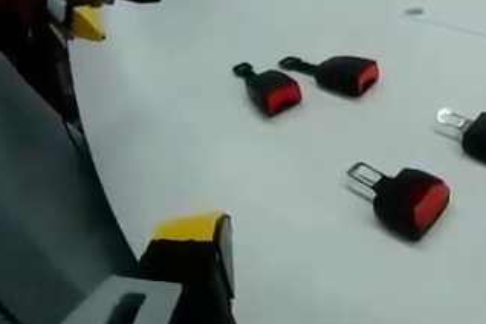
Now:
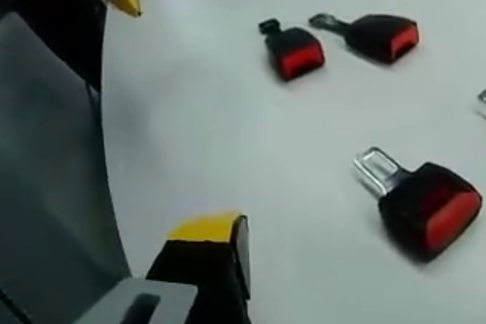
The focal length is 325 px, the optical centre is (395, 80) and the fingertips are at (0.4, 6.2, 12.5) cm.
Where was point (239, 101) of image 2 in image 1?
[228, 135]
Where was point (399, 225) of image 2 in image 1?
[390, 216]
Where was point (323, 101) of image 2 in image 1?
[305, 131]
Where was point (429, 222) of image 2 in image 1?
[415, 209]
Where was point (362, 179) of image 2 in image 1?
[355, 188]
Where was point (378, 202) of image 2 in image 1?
[371, 202]
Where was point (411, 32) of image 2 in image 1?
[373, 70]
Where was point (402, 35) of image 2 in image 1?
[366, 73]
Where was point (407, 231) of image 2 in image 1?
[397, 220]
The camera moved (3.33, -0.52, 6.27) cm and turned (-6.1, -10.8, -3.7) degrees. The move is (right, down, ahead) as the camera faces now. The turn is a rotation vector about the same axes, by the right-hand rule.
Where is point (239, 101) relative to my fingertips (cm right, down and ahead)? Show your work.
In image 1: (228, 135)
Lens distortion: too large to triangulate
Depth by eye ≈ 29.8 cm
Right of the camera ≈ -15.6 cm
Down from the camera ≈ 2.1 cm
From the fingertips = (right, down, depth) - fingertips = (-15.6, 2.1, 29.8) - (0.4, 6.2, 12.5) = (-16.0, -4.1, 17.3) cm
Between the fingers? no
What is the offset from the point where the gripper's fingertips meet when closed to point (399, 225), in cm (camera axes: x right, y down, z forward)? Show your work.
In image 1: (390, 216)
Lens distortion: large, but it mostly cancels out here
With the camera's turn undone = (390, 216) rotated by (6.1, 10.8, 3.7) degrees = (443, 180)
Disparity in y = 180 - 225 = -45 px
Pixels from centre = 180 - 80 = 100 px
Depth = (focal length · move down - pixels from centre · move ahead) / disparity = (325 · (-0.52) - 100 · 6.27) / (-45) = (-169 - 627) / (-45) = -796 / (-45) = 17.7 cm
Right of the camera ≈ 0.3 cm
Down from the camera ≈ 8.5 cm
From the fingertips = (right, down, depth) - fingertips = (0.3, 8.5, 17.7) - (0.4, 6.2, 12.5) = (-0.1, 2.3, 5.2) cm
Between the fingers? no
